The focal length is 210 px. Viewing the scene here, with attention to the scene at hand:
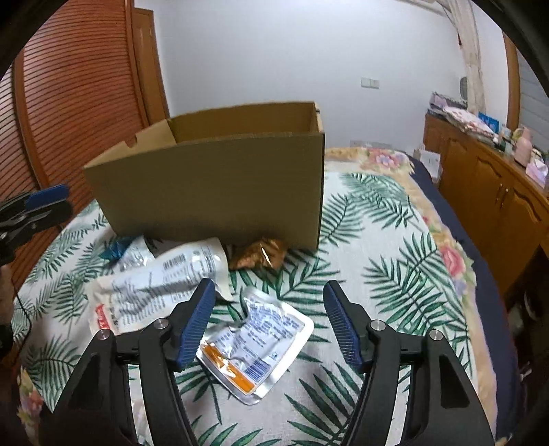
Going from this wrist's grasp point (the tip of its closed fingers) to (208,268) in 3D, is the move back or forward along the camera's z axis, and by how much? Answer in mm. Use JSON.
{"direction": "forward", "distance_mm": 55}

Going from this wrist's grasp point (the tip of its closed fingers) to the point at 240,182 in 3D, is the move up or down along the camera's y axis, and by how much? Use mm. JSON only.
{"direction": "up", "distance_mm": 75}

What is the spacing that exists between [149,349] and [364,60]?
205.9cm

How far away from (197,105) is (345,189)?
6.675 feet

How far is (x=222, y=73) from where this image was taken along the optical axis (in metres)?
1.52

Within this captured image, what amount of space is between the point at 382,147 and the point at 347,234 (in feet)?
6.42

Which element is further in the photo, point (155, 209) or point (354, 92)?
point (354, 92)

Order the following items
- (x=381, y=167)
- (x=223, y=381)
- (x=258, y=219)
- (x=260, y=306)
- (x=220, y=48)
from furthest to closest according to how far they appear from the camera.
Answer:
(x=220, y=48) → (x=381, y=167) → (x=258, y=219) → (x=260, y=306) → (x=223, y=381)

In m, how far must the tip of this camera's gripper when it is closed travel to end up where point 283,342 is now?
0.05

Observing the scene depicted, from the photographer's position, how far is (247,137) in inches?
5.83

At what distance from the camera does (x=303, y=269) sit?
8.00 inches

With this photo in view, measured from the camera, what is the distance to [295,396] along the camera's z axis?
0.11m

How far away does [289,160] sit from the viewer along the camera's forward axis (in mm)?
156

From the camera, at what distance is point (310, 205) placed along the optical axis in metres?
0.18

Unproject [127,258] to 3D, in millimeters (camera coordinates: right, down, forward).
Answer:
(-164, 36, 202)

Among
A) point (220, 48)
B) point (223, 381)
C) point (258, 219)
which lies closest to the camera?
point (223, 381)

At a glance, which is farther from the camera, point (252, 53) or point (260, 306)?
point (252, 53)

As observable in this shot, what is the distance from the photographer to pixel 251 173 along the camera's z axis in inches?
6.64

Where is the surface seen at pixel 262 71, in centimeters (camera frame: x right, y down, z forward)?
(-5.9, -136.3, 147.4)

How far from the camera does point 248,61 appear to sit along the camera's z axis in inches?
55.97

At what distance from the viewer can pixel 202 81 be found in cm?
158.8

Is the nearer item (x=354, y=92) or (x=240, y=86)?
(x=354, y=92)

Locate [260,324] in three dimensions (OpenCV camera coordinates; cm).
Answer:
(-0.6, 7.1, 14.5)

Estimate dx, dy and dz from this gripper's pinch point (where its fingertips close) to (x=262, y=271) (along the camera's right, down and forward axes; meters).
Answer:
(-0.008, 0.007, 0.076)

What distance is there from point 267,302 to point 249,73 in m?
1.96

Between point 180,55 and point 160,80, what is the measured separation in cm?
32.0

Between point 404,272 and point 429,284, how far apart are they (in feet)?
0.10
